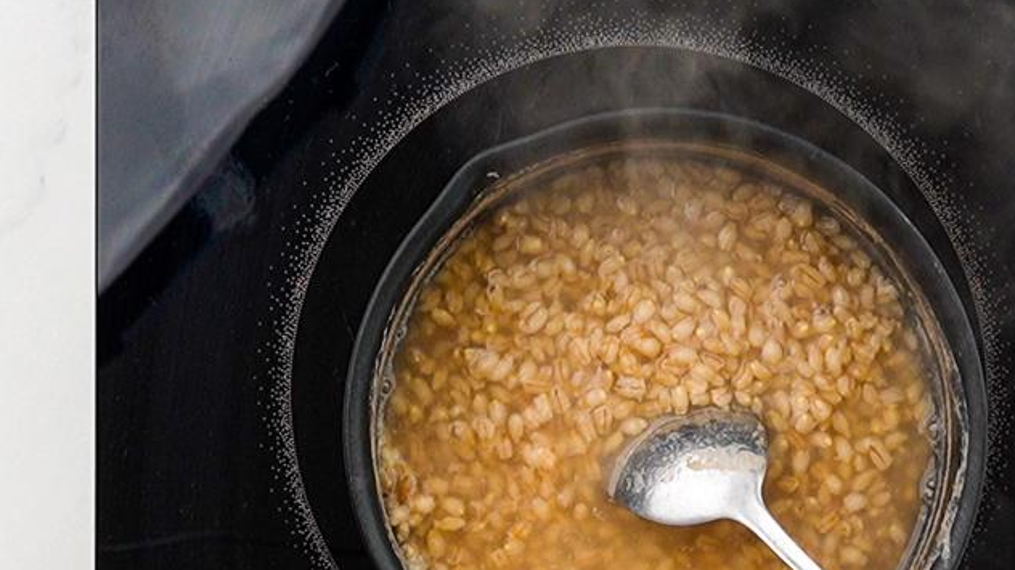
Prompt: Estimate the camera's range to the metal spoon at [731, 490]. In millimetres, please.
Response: 687 millimetres

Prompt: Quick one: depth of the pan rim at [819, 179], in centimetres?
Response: 70.7 centimetres

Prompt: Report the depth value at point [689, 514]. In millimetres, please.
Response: 688 millimetres

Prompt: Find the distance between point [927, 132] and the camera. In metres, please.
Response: 0.745 metres

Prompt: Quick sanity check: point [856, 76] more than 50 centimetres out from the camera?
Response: Yes

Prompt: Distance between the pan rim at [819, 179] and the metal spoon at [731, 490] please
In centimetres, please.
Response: 9.0 centimetres

